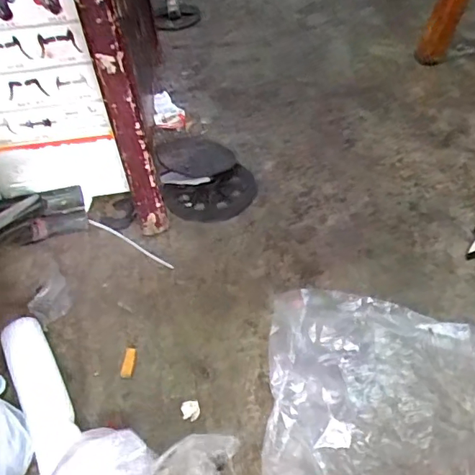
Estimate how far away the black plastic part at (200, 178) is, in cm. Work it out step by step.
Opposite edges: (159, 178), (254, 178)
Physical size ≈ 12.6 cm
Apparent size = 254 - 159 = 95 px
Focal length ≈ 500 px
Distance from the camera = focal length × physical size / apparent size = 500 × 12.6 / 95 = 66.3 cm
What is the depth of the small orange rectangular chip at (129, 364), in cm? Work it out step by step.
Opposite edges: (132, 347), (125, 378)
Physical size ≈ 3.1 cm
Apparent size = √((132 - 125)² + (378 - 347)²) = 32 px
Distance from the camera = focal length × physical size / apparent size = 500 × 3.1 / 32 = 48.4 cm
